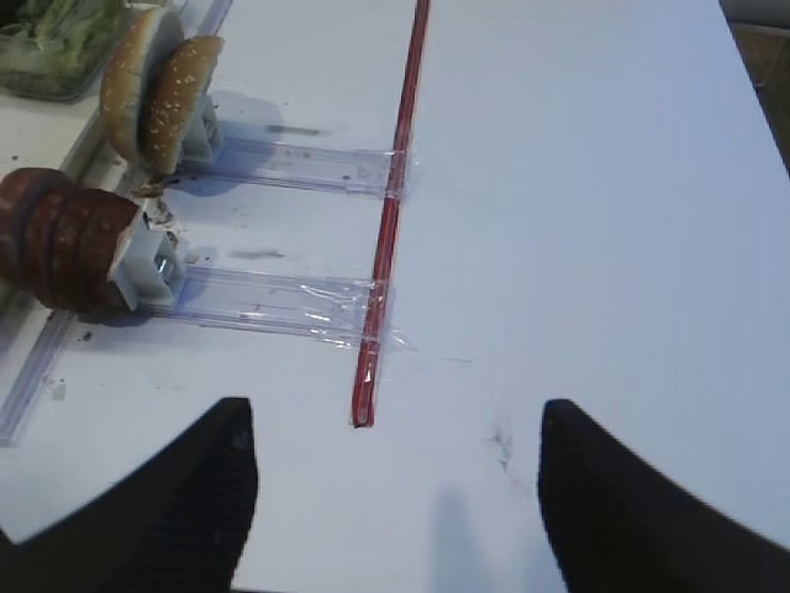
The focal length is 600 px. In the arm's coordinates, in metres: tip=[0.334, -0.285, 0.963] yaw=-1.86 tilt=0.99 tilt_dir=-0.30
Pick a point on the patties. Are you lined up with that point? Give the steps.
Patties: at (62, 241)
Spot straight below the gripper: (391, 584)
Offset right in the image: about -0.153 m
Offset up in the image: about 0.134 m
Image right, in the arm's axes = (cos(yaw), sin(yaw)) = (cos(-1.86), sin(-1.86)) = (-0.285, -0.958)
Image up, in the arm's axes = (-sin(yaw), cos(yaw)) = (0.958, -0.285)
Move = offset right * image right + offset up * image up = -0.153 * (-0.285, -0.958) + 0.134 * (0.958, -0.285) = (0.172, 0.108) m
Target = tip + move = (0.334, -0.285) + (0.172, 0.108) = (0.506, -0.177) m
Distance to move = sqrt(0.172^2 + 0.108^2) = 0.203 m
Lined up (within 0.02 m)? 0.203 >= 0.02, so no
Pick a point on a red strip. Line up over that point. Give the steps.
Red strip: at (389, 210)
Spot straight below the gripper: (391, 584)
Offset right in the image: about -0.002 m
Offset up in the image: about 0.212 m
Image right, in the arm's axes = (cos(yaw), sin(yaw)) = (cos(-1.86), sin(-1.86)) = (-0.285, -0.958)
Image up, in the arm's axes = (-sin(yaw), cos(yaw)) = (0.958, -0.285)
Move = offset right * image right + offset up * image up = -0.002 * (-0.285, -0.958) + 0.212 * (0.958, -0.285) = (0.204, -0.059) m
Target = tip + move = (0.334, -0.285) + (0.204, -0.059) = (0.538, -0.344) m
Distance to move = sqrt(0.204^2 + (-0.059)^2) = 0.212 m
Lined up before moving (within 0.02 m)? 0.212 >= 0.02, so no
